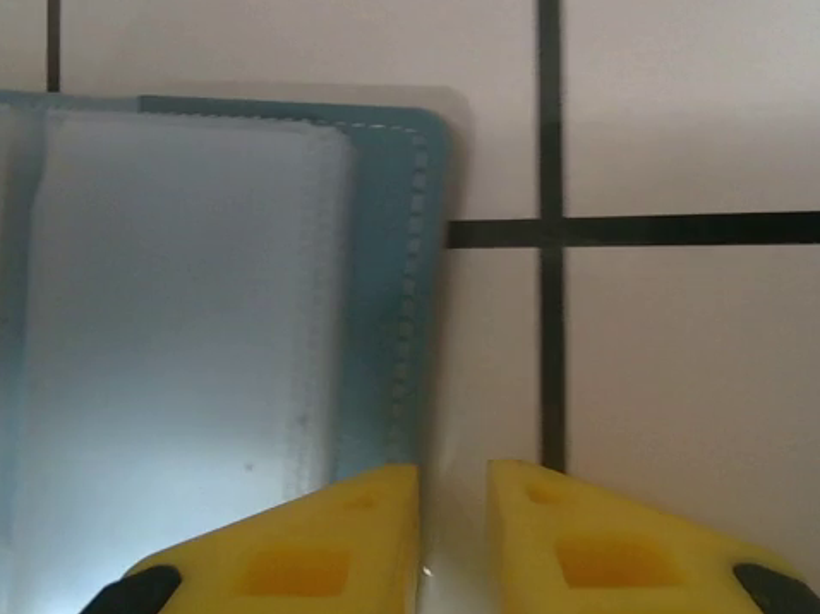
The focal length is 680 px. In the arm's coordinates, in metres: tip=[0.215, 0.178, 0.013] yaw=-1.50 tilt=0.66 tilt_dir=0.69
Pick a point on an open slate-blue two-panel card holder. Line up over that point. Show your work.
Open slate-blue two-panel card holder: pixel (405, 273)
Going straight down, the gripper lands at: (466, 488)
Offset right in the picture ≈ -0.006 m
Offset up in the picture ≈ 0.030 m
Picture right, in the arm's axes = (cos(yaw), sin(yaw)) = (cos(-1.50), sin(-1.50)) = (0.071, -0.997)
Picture up, in the arm's axes = (-sin(yaw), cos(yaw)) = (0.997, 0.071)
Move = offset right * picture right + offset up * picture up = -0.006 * (0.071, -0.997) + 0.030 * (0.997, 0.071) = (0.029, 0.008) m
Goal = tip + move = (0.215, 0.178) + (0.029, 0.008) = (0.244, 0.186) m
Distance to move = sqrt(0.029^2 + 0.008^2) = 0.030 m
Lined up to begin with (within 0.02 m)? 0.030 >= 0.02, so no
